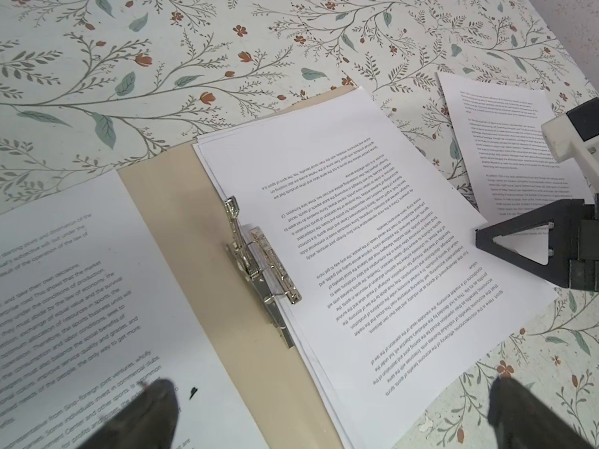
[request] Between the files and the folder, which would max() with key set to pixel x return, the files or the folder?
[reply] the files
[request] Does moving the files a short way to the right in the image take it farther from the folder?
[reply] yes
